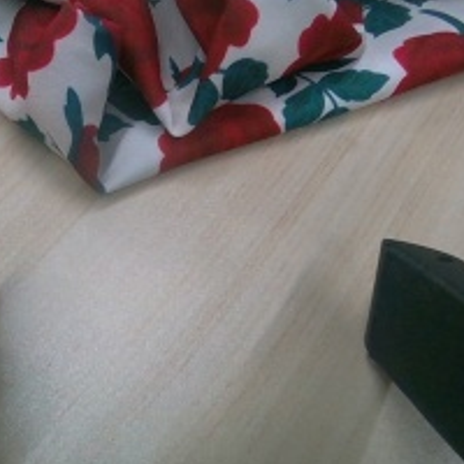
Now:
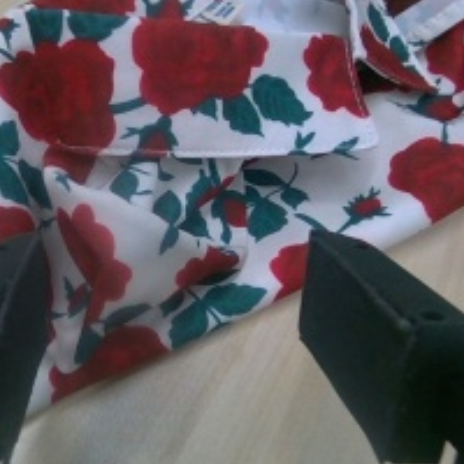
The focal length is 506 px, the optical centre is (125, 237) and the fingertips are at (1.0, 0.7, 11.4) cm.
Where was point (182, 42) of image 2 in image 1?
out of view
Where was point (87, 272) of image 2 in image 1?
[203, 32]
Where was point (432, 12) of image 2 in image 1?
out of view
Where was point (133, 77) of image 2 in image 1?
out of view
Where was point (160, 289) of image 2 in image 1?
[282, 48]
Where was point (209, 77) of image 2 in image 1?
out of view
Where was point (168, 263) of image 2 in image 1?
[295, 14]
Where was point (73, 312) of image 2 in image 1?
[181, 85]
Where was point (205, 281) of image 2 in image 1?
[319, 66]
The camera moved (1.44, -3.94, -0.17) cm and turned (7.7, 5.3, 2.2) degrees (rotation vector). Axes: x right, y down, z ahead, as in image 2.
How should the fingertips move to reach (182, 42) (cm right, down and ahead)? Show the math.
Match in image 1: out of view, so can't triangulate
Estimated depth ≈ 15.9 cm
Right of the camera = (x − centre x) × depth ÷ focal length = (182 − 125) × 15.9 ÷ 506 = 1.8 cm
Down from the camera = (y − centre y) × depth ÷ focal length = (42 − 237) × 15.9 ÷ 506 = -6.1 cm
From the fingertips = (right, down, depth) − fingertips = (1.8, -6.1, 15.9) − (1.0, 0.7, 11.4) = (0.8, -6.8, 4.5) cm
Would the fingertips close on that exact spot? no
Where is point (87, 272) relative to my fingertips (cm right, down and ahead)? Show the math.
Match in image 1: (203, 32)
Lens distortion: small
Corrected for the turn = (203, 32) rotated by (-7.7, -5.3, -2.2) degrees = (147, 107)
Parallax in y = 107 − 272 = -165 px
Pixels from centre = 107 − 237 = -130 px
Depth = (focal length × move down − pixels from centre × move ahead) ÷ parallax = (506 × (-3.94) − (-130) × (-0.17)) ÷ (-165) = (-1993.64 − 22.1) ÷ (-165) = -2015.74 ÷ (-165) = 12.2 cm
Right of the camera = (x − centre x) × depth ÷ focal length = (87 − 125) × 12.2 ÷ 506 = -0.9 cm
Down from the camera = (y − centre y) × depth ÷ focal length = (272 − 237) × 12.2 ÷ 506 = 0.8 cm
From the fingertips = (right, down, depth) − fingertips = (-0.9, 0.8, 12.2) − (1.0, 0.7, 11.4) = (-1.9, 0.1, 0.8) cm
Would the fingertips close on that exact spot? maybe
